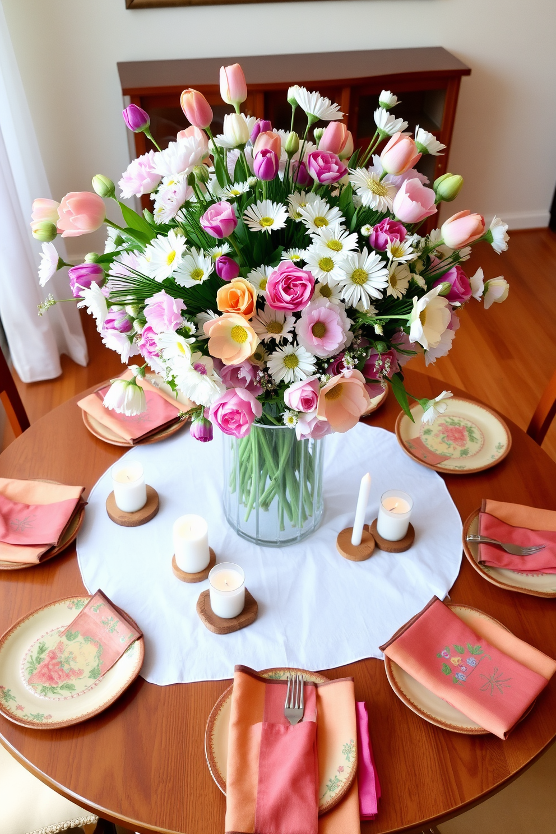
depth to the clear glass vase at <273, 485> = 163 cm
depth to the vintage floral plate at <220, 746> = 141 cm
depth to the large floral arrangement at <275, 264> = 142 cm
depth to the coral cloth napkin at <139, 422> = 192 cm
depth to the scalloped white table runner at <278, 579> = 165 cm
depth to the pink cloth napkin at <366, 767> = 139 cm
